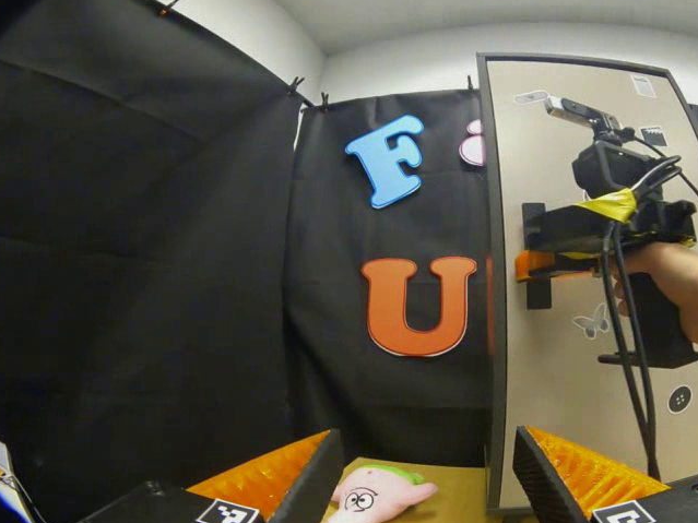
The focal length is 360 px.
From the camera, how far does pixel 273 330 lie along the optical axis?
924mm

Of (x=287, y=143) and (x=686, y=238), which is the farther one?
(x=287, y=143)

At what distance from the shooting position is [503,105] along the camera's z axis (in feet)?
1.402

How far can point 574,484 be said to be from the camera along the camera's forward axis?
0.072 metres

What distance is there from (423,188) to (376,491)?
2.783 ft

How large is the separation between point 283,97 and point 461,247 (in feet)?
2.533

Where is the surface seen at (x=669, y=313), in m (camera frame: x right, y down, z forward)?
(0.212, 0.039, 0.159)

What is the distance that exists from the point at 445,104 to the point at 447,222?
0.482 meters

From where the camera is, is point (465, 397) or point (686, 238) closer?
point (686, 238)

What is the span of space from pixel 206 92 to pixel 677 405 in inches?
46.23

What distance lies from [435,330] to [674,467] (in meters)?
0.640

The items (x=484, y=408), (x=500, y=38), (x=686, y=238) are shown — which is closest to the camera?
(x=686, y=238)

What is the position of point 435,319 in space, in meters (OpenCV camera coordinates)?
(0.210, 0.163, 0.831)

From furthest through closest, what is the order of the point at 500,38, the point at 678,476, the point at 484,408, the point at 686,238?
the point at 500,38 → the point at 484,408 → the point at 678,476 → the point at 686,238

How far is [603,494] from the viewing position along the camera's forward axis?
6.0 centimetres

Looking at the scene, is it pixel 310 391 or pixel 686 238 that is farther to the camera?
pixel 310 391

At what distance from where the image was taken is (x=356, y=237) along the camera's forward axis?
0.970 metres

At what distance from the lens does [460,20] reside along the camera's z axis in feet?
4.604

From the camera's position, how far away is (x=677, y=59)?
83.2 centimetres

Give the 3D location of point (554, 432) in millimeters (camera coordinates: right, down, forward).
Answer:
(233, 236, 316)

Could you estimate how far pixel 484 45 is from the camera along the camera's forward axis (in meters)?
1.342

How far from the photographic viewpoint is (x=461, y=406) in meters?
0.751

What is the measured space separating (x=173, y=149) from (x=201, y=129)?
0.333 ft
